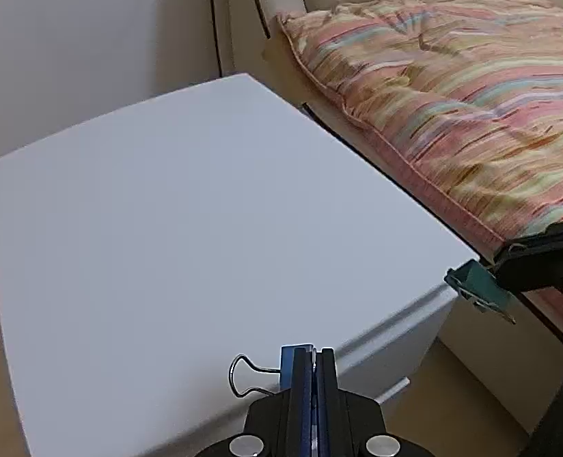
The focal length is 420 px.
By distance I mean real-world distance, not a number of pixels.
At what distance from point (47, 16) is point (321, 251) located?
0.870 meters

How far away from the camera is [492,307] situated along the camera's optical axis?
14.4 centimetres

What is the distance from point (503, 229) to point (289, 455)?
489mm

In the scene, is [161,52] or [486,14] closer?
[486,14]

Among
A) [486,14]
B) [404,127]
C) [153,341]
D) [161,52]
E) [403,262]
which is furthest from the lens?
[161,52]

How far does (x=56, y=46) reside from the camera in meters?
0.808

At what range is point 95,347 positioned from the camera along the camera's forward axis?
24.8 cm

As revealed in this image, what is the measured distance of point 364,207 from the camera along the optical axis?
347 mm

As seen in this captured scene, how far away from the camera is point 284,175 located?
376 mm

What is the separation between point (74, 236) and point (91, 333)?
0.101 m

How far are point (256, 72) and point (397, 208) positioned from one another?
2.146ft

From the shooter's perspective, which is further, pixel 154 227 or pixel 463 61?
pixel 463 61

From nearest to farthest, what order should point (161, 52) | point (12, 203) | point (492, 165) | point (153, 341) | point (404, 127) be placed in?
point (153, 341) → point (12, 203) → point (492, 165) → point (404, 127) → point (161, 52)

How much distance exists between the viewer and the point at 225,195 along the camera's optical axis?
35.6 centimetres

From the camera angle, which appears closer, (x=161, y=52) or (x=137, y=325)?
(x=137, y=325)

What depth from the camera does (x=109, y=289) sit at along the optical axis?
282 mm

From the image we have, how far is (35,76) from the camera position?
0.821 metres

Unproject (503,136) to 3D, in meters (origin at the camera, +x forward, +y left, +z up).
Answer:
(0.542, -0.320, 0.139)

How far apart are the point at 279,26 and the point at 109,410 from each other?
727mm

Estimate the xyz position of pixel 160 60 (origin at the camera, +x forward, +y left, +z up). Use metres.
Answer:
(0.981, 0.312, 0.429)

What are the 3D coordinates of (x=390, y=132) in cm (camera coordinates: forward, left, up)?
(61.8, -16.5, 14.9)

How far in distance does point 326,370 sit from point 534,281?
0.284 ft

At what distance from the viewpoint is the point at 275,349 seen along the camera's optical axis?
251 millimetres
